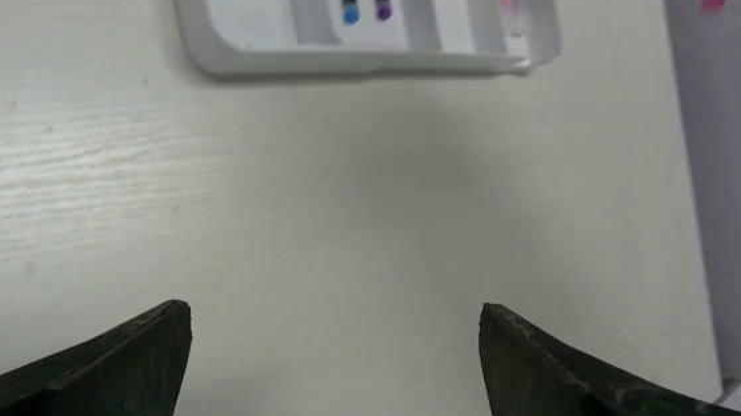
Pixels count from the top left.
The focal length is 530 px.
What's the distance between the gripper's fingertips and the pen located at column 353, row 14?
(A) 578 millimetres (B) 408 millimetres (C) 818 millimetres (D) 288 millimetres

(D)

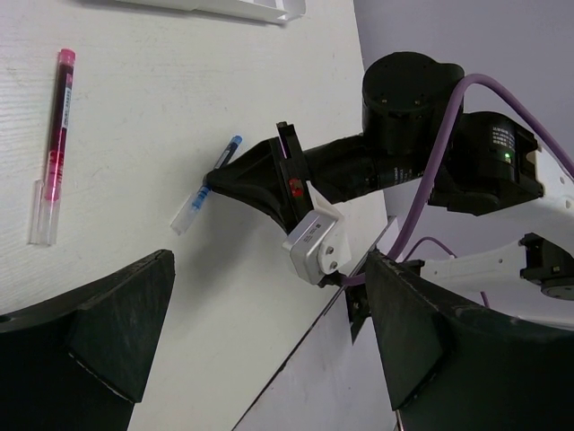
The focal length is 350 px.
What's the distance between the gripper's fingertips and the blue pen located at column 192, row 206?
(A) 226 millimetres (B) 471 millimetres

(A)

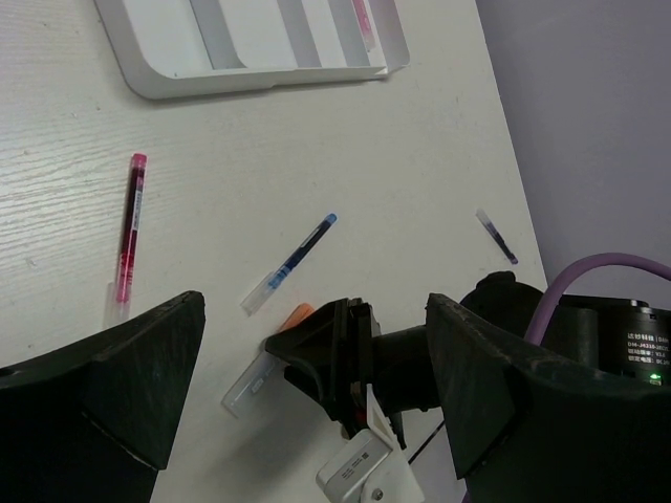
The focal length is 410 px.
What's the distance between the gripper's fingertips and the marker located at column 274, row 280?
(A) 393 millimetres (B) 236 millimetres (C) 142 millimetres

(B)

